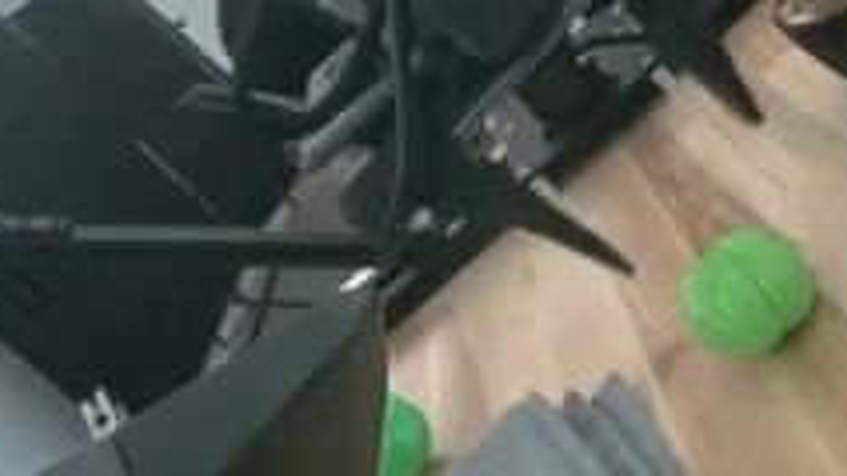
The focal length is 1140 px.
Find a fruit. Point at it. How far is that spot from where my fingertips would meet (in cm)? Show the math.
Where the fingertips would meet: at (680, 324), depth ~ 10.9 cm
Fruit: at (747, 292), depth ~ 42.2 cm
Ahead = object depth - fingertip depth = 42.2 - 10.9 = 31.3 cm
Right of the fingertips ~ 5.5 cm
Down from the fingertips ~ 4.2 cm
Distance = sqrt(ahead**2 + right**2 + down**2) = sqrt(31.3**2 + 5.5**2 + 4.2**2) = 32.1 cm
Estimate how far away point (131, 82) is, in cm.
497.5
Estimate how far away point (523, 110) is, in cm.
81.6
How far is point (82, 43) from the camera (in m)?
4.909
